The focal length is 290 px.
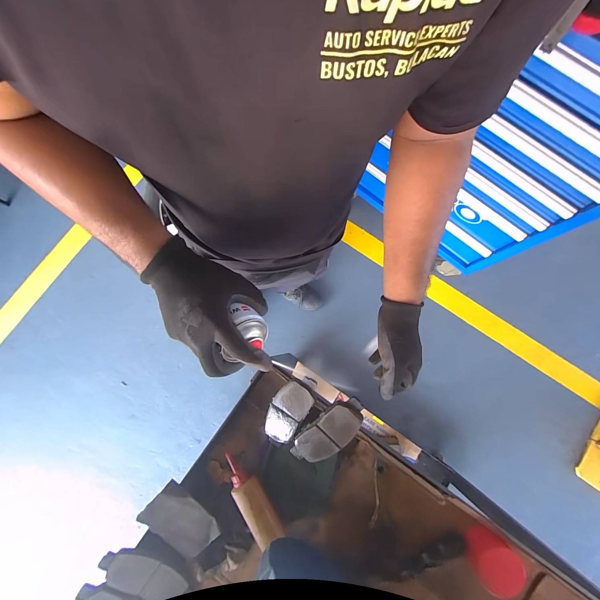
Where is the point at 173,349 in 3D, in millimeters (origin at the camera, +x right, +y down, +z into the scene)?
(-550, 214, 1241)

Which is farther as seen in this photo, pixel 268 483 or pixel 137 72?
pixel 268 483

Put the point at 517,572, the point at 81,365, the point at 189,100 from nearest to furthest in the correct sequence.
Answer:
the point at 189,100 < the point at 517,572 < the point at 81,365

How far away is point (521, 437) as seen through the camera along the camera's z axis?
4.303ft

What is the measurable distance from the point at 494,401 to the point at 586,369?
1.672ft

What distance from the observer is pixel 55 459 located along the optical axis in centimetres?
133.0

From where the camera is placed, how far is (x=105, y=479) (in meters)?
1.321

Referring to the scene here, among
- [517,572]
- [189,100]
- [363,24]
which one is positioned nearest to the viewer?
[363,24]

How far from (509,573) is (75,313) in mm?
1664

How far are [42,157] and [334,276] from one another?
1200 mm

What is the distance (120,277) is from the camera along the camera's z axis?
1.351 meters

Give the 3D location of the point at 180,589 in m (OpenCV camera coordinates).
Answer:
(-0.187, 0.456, 0.452)

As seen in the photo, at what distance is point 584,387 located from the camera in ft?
4.277

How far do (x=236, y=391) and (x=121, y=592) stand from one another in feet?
2.821

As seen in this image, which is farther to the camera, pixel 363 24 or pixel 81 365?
pixel 81 365

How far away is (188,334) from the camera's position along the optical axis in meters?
0.302

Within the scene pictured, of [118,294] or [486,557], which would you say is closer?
[486,557]

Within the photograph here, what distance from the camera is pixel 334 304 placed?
4.542 feet

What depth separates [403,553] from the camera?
1.488 feet

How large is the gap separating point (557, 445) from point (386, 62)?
1.808 metres

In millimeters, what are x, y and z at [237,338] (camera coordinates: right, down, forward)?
(-65, 40, 299)

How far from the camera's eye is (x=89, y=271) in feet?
4.409

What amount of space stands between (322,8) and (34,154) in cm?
30.4
